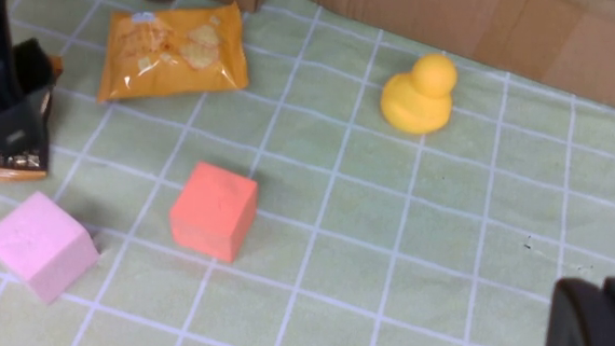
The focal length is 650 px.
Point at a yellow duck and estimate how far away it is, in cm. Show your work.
Location: (417, 102)
Edge pixels: (411, 133), (425, 54)
Apparent size = √((425 − 411)² + (133 − 54)²) = 80 px
Actual size ≈ 5.1 cm
Distance from the camera = focal length × actual size / apparent size = 650 × 5.1 / 80 = 41.4 cm
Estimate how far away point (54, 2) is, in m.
0.448
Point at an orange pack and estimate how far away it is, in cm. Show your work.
Location: (169, 52)
Edge pixels: (106, 57), (242, 45)
Apparent size = √((242 − 106)² + (57 − 45)²) = 137 px
Actual size ≈ 8.4 cm
Distance from the camera = focal length × actual size / apparent size = 650 × 8.4 / 137 = 39.9 cm
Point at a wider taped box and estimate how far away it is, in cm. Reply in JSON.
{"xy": [568, 0], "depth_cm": 40.5}
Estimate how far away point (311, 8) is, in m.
0.480
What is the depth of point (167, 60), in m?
0.403
